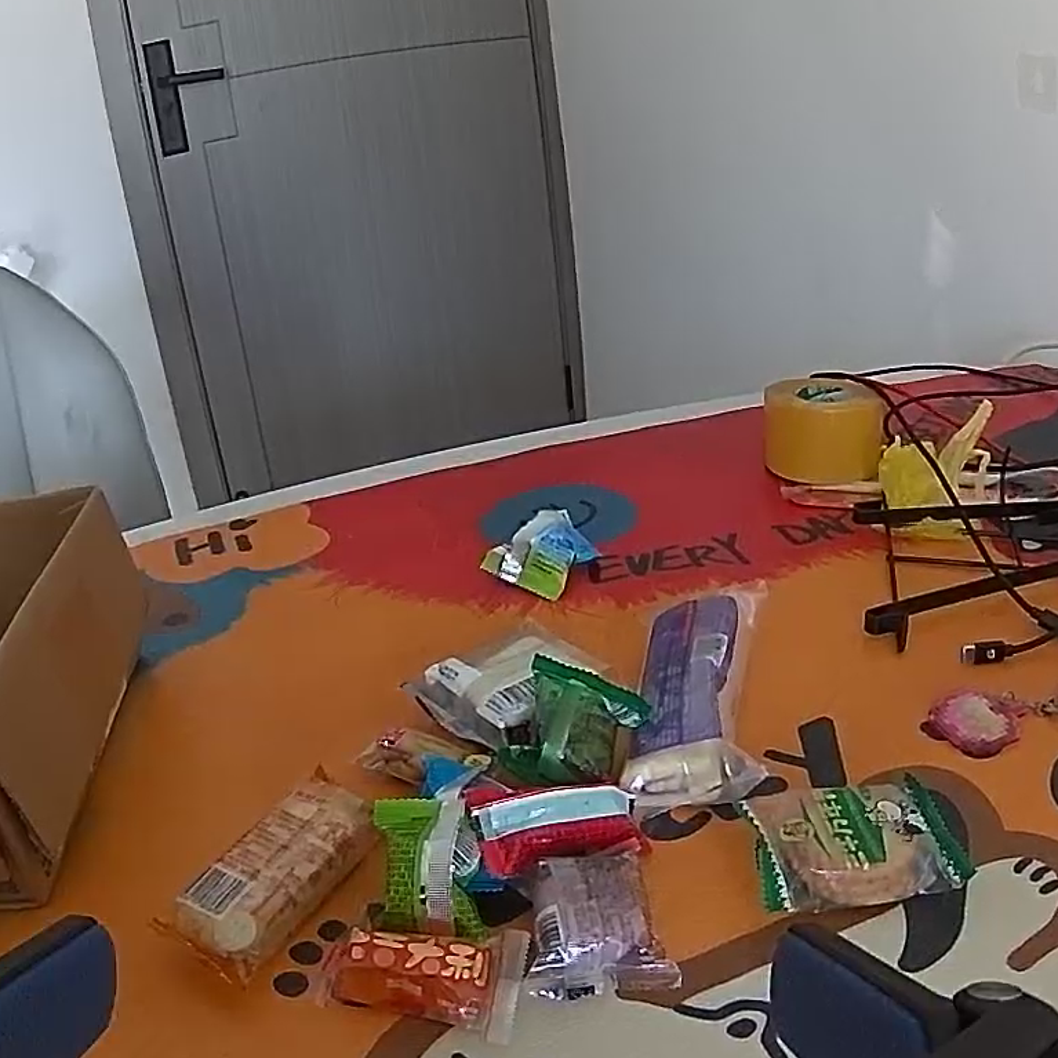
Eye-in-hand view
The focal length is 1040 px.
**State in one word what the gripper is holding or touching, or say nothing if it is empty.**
Nothing

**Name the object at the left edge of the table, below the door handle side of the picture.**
It is an open brown cardboard box.

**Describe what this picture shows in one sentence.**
A pile of wrapped snacks lies on a brightly painted orange and red table, with a cardboard box on the left, a roll of tape and black cables on the right, and a grey door behind.

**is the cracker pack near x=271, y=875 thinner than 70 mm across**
Yes

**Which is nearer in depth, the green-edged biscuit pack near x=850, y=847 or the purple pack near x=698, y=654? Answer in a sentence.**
For the green-edged biscuit pack near x=850, y=847 versus the purple pack near x=698, y=654, closer to the camera is the green-edged biscuit pack.

